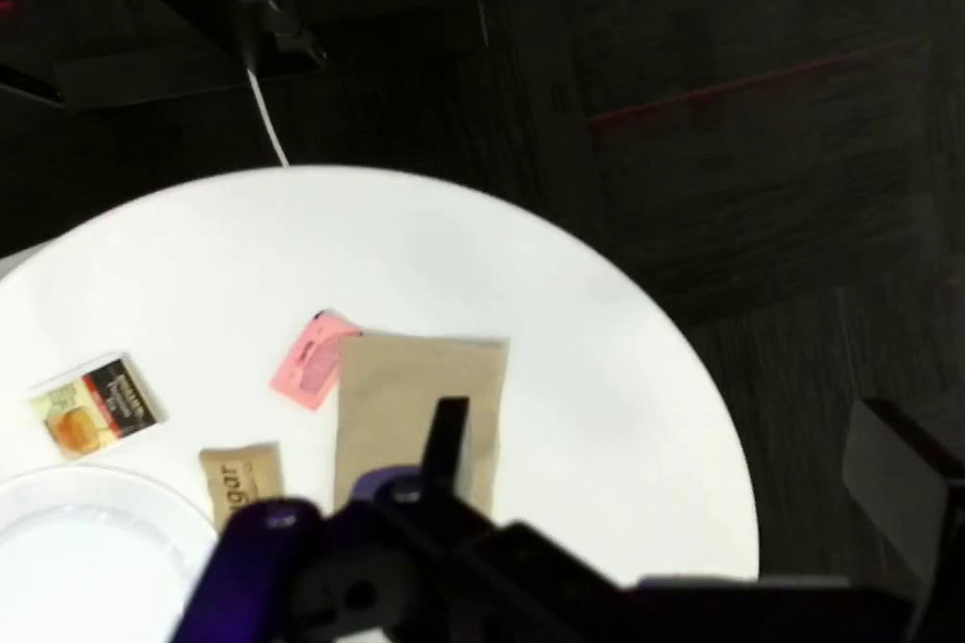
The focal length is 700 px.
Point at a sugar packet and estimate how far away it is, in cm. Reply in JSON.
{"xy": [241, 476], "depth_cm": 46.1}
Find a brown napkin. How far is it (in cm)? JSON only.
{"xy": [391, 401], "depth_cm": 46.7}
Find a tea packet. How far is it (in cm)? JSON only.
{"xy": [97, 409], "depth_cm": 44.3}
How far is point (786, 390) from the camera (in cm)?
137.9
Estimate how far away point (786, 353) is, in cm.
136.5
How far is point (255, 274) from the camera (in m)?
0.444
